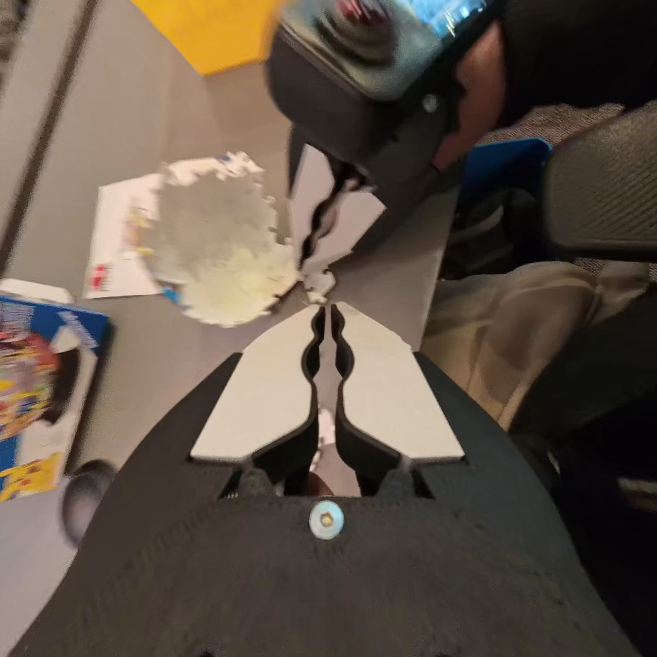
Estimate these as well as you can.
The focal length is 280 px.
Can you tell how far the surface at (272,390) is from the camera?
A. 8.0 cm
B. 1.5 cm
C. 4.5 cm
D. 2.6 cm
A
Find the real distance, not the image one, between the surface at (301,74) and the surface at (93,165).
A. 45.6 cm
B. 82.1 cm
A
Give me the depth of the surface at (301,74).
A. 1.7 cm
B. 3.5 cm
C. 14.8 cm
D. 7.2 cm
D
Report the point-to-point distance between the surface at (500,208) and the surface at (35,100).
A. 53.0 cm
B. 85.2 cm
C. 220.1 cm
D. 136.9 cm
B
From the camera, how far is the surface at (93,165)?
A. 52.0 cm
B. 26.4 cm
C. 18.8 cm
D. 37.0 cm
D
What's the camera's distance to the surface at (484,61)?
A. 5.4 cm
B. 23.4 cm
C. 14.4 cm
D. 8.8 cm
C
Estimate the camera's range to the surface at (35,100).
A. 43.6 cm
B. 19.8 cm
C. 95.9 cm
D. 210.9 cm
A
